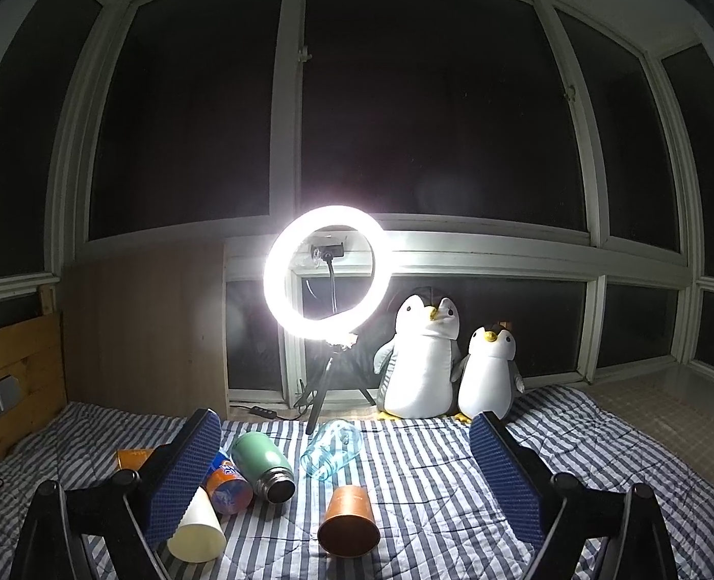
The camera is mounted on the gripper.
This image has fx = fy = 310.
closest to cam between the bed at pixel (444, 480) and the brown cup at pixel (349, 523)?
The brown cup is closer.
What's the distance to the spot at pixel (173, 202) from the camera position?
Close to 692mm.
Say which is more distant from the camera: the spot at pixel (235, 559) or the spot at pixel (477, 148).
That would be the spot at pixel (477, 148).
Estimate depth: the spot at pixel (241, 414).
681mm from the camera.
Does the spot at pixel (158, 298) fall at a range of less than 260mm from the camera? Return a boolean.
false
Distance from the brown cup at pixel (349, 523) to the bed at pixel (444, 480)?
Straight line: 201mm.
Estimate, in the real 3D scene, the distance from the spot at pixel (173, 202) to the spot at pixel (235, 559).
That's roughly 779mm.
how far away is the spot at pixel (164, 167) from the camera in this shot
About 683mm from the camera.
